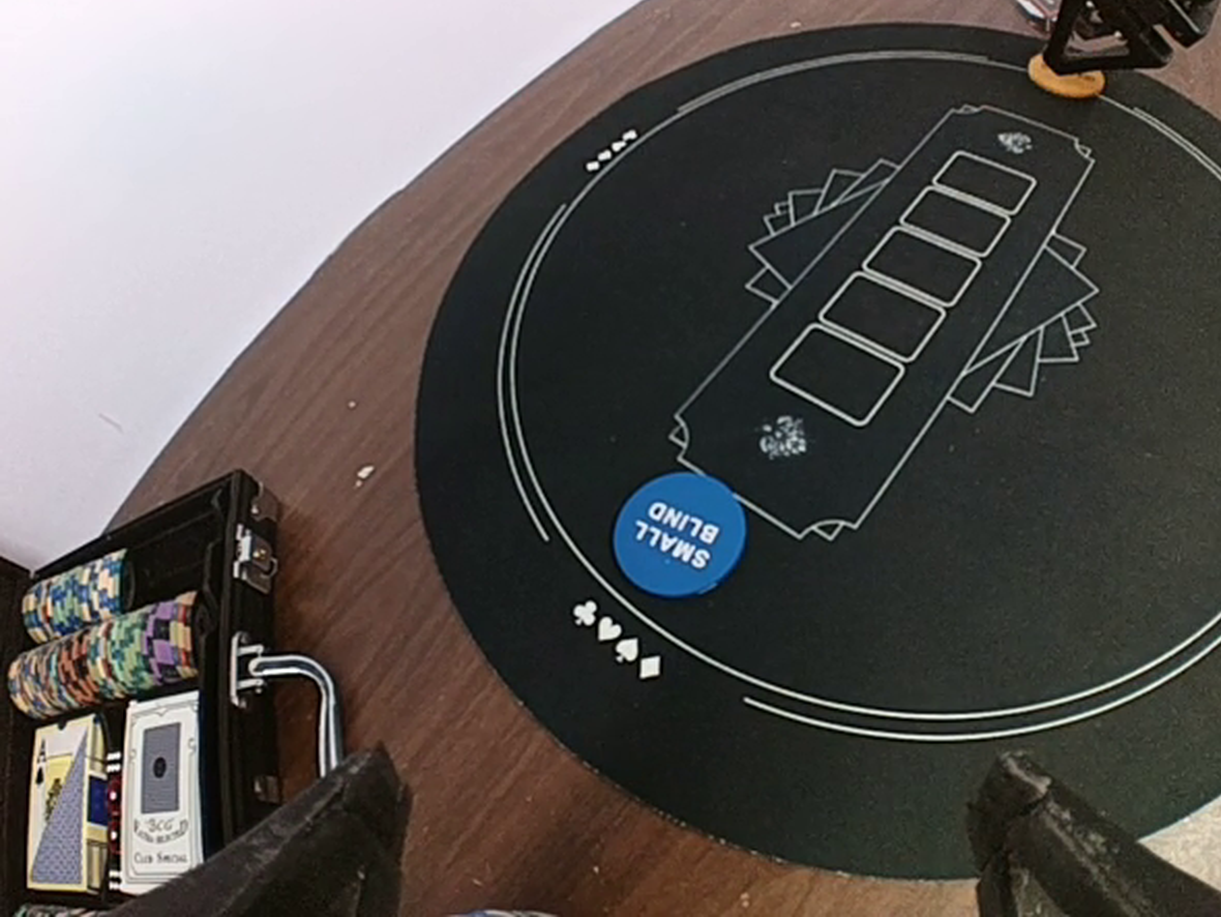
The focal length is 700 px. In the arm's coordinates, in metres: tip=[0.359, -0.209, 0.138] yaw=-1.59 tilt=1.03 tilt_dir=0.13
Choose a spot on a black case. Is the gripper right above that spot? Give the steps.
Black case: at (176, 559)
Going straight down, the gripper lands at: (784, 827)
Gap right in the picture ≈ -0.303 m
Gap up in the picture ≈ 0.105 m
Picture right, in the arm's axes = (cos(yaw), sin(yaw)) = (cos(-1.59), sin(-1.59)) = (-0.019, -1.000)
Picture up, in the arm's axes = (-sin(yaw), cos(yaw)) = (1.000, -0.019)
Move = gap right × picture right + gap up × picture up = -0.303 × (-0.019, -1.000) + 0.105 × (1.000, -0.019) = (0.111, 0.301) m
Goal = tip + move = (0.359, -0.209) + (0.111, 0.301) = (0.470, 0.092) m
Length of the move = √(0.111² + 0.301²) = 0.321 m
Lined up (within 0.02 m)? 0.321 ≥ 0.02, so no
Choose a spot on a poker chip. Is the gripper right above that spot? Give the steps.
Poker chip: at (127, 657)
Going straight down, the gripper lands at: (784, 827)
Gap right in the picture ≈ -0.282 m
Gap up in the picture ≈ 0.042 m
Picture right, in the arm's axes = (cos(yaw), sin(yaw)) = (cos(-1.59), sin(-1.59)) = (-0.019, -1.000)
Picture up, in the arm's axes = (-sin(yaw), cos(yaw)) = (1.000, -0.019)
Move = gap right × picture right + gap up × picture up = -0.282 × (-0.019, -1.000) + 0.042 × (1.000, -0.019) = (0.047, 0.281) m
Goal = tip + move = (0.359, -0.209) + (0.047, 0.281) = (0.406, 0.072) m
Length of the move = √(0.047² + 0.281²) = 0.285 m
Lined up (within 0.02 m)? 0.285 ≥ 0.02, so no
